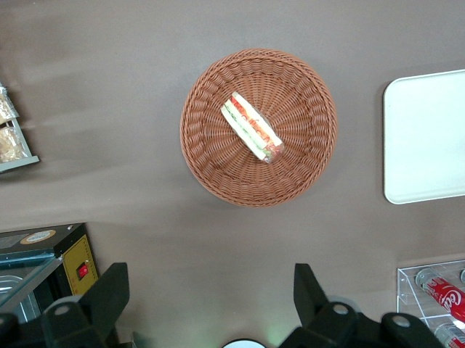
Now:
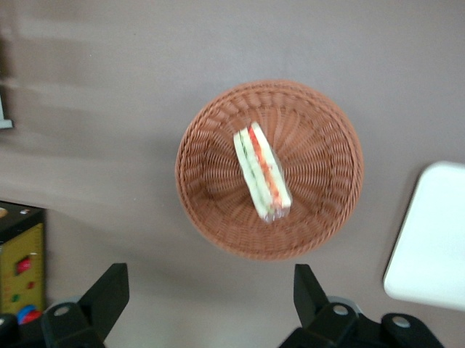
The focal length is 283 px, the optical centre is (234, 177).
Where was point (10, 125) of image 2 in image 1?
[37, 160]
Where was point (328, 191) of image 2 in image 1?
[312, 131]
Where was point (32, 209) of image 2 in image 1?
[75, 225]
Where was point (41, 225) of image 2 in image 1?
[85, 236]
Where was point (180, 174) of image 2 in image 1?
[187, 152]
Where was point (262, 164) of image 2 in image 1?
[250, 120]
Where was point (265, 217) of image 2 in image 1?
[265, 159]
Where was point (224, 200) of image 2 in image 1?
[230, 165]
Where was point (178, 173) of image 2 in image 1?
[185, 152]
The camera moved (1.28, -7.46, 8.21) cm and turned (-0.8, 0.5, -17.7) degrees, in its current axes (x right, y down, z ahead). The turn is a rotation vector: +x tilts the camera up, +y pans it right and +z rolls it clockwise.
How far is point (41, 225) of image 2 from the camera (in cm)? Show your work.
In image 1: (85, 236)
Lens distortion: small
Without the rotation = (85, 236) rotated by (0.8, -0.5, 17.7) degrees = (72, 184)
Shift in y = 184 - 225 = -41 px
Pixels from centre = 184 - 177 = 7 px
Depth = (focal length × move down - pixels from centre × move ahead) / shift = (283 × (-7.46) - 7 × 8.21) / (-41) = (-2111.18 - 57.47) / (-41) = -2168.65 / (-41) = 52.9 cm
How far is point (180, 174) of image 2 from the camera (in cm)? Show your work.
In image 1: (187, 152)
Lens distortion: small
Without the rotation = (187, 152) rotated by (0.8, -0.5, 17.7) degrees = (195, 135)
Shift in y = 135 - 174 = -39 px
Pixels from centre = 135 - 177 = -42 px
Depth = (focal length × move down - pixels from centre × move ahead) / shift = (283 × (-7.46) - (-42) × 8.21) / (-39) = (-2111.18 - (-344.82)) / (-39) = -1766.36 / (-39) = 45.3 cm
